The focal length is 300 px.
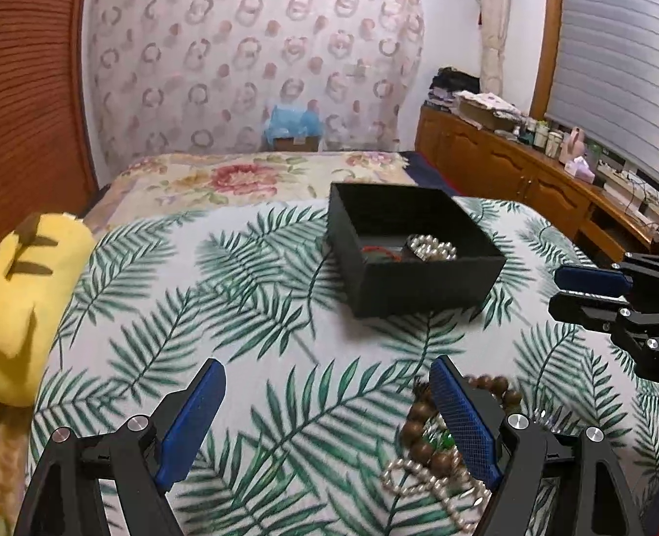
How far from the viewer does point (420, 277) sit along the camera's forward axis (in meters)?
0.21

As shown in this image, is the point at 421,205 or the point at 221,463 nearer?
the point at 221,463

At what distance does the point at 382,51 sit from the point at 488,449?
227.4 cm

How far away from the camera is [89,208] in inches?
32.52

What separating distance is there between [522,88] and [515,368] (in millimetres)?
2177

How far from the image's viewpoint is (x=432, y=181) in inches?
49.09

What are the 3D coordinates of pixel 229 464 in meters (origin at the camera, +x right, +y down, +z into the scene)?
(-0.056, 0.108, 0.135)

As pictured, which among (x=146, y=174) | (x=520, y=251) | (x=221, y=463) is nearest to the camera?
(x=221, y=463)

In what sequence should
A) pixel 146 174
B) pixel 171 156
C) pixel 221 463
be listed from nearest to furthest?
pixel 221 463 < pixel 146 174 < pixel 171 156

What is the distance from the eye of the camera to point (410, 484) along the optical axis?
0.436 ft

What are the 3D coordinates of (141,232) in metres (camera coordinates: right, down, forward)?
(-0.216, -0.043, 0.296)

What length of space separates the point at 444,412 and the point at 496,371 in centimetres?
13.5

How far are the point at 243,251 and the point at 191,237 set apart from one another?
65 millimetres

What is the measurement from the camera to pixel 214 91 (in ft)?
5.32

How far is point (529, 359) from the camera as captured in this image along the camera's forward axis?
20.6cm

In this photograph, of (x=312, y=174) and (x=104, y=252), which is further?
(x=312, y=174)

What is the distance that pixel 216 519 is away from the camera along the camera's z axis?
0.352ft

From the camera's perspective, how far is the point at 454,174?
1.82 m

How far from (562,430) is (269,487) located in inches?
8.34

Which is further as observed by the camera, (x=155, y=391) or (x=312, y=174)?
(x=312, y=174)

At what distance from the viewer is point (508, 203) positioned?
0.46 m

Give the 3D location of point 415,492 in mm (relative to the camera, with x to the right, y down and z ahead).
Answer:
(49, 124, 128)

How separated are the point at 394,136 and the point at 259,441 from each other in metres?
2.31
